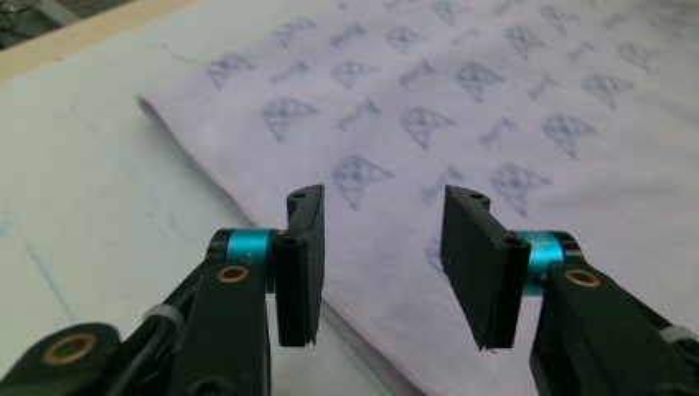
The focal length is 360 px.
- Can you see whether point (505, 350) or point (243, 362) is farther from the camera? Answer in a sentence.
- Point (505, 350) sits farther back.
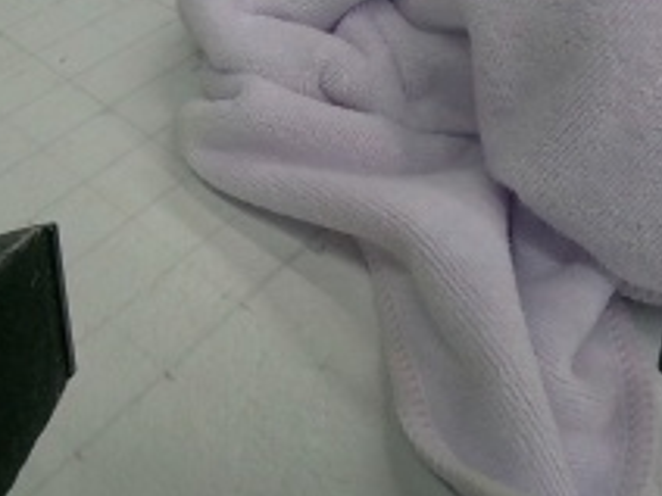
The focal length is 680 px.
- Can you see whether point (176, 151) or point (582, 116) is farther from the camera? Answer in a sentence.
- Point (176, 151) sits farther back.
